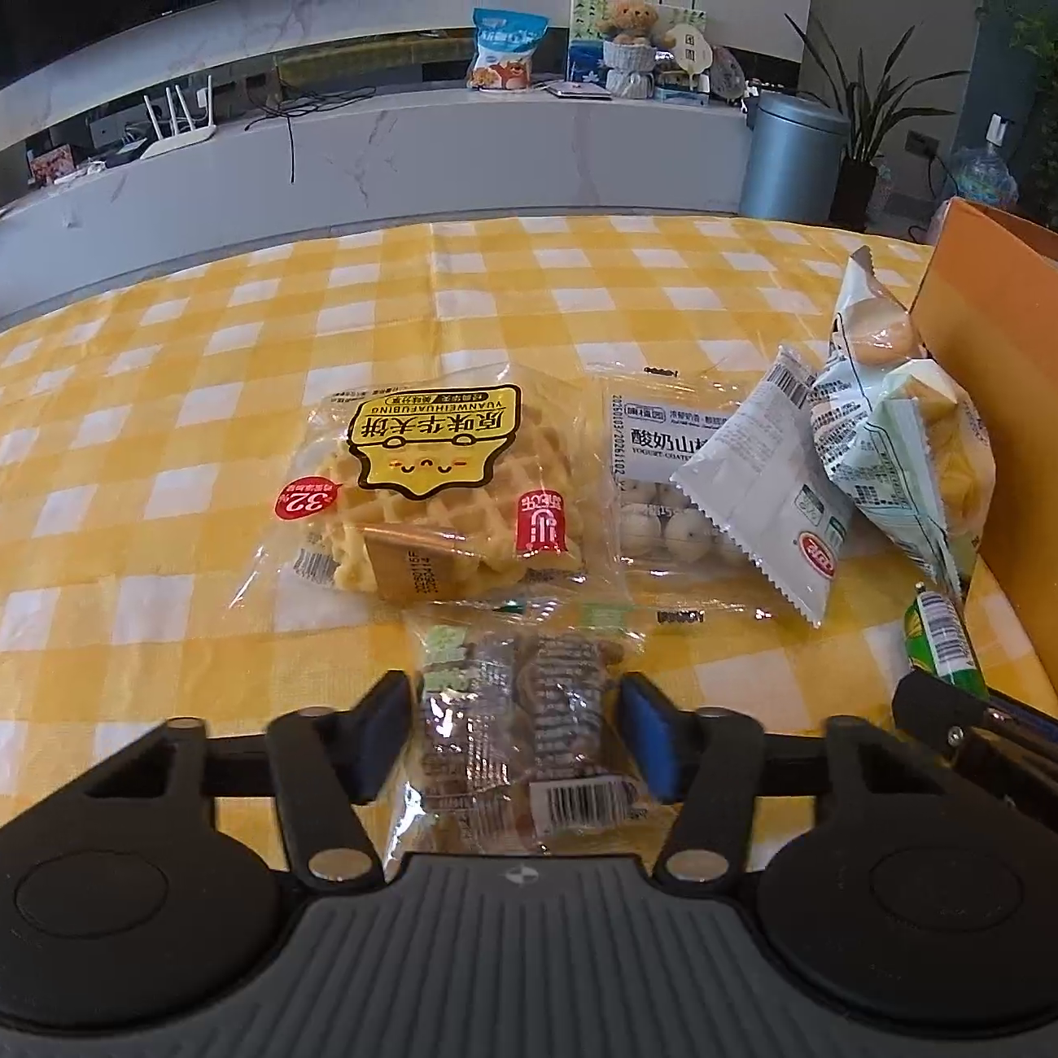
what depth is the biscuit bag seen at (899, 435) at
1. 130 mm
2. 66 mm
1
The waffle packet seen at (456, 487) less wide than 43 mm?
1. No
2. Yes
1
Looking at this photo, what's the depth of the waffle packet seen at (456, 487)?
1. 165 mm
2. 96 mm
1
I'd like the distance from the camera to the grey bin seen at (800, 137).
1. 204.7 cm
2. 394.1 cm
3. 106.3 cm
3
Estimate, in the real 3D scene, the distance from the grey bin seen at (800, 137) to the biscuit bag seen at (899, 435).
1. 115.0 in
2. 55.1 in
2
